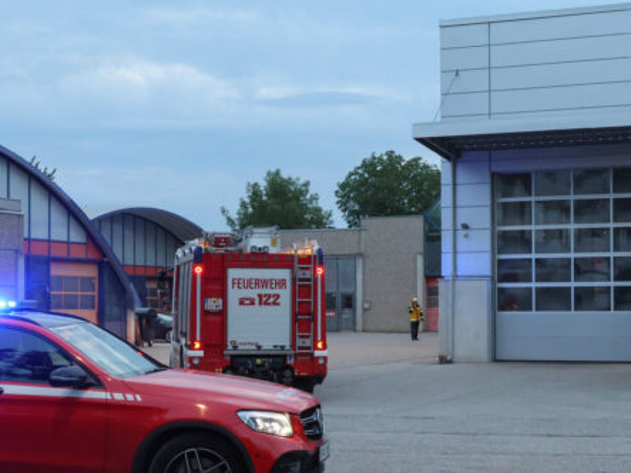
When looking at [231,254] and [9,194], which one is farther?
[9,194]

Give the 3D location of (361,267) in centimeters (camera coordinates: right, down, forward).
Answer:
(272, 184, 6957)

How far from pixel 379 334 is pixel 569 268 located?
3327 cm

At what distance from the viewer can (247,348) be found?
20.0m

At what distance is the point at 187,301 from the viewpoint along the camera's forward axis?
20457 mm

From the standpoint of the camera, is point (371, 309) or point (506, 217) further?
point (371, 309)

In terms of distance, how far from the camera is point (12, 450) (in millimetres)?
8545

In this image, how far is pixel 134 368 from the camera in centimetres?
940

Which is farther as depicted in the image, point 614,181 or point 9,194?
point 9,194

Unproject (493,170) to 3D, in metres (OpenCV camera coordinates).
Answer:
(5.11, -1.89, 33.63)

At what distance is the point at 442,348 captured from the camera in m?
33.4

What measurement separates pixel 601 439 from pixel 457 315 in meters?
19.1

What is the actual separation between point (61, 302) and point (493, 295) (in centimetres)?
1994

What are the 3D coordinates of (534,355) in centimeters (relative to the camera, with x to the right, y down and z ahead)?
(621, 337, 3291)

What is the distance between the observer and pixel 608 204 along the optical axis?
32.6 meters

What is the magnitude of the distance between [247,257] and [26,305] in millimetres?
8550

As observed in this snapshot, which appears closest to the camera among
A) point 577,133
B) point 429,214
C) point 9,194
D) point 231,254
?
point 231,254

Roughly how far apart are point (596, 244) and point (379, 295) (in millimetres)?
36701

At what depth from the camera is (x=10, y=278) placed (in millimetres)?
38298

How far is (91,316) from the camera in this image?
48001 millimetres

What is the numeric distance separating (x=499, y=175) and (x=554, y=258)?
9.48 ft

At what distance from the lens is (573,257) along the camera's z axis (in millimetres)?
32707

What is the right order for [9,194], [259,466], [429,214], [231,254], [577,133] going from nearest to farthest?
[259,466]
[231,254]
[577,133]
[9,194]
[429,214]
